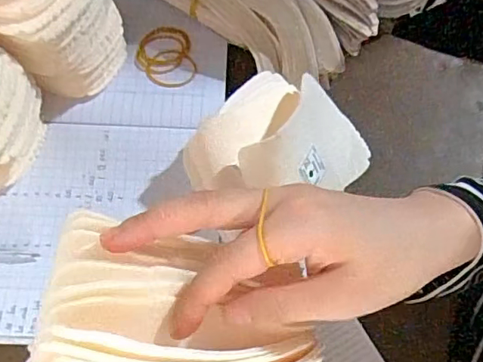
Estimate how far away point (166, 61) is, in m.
0.461
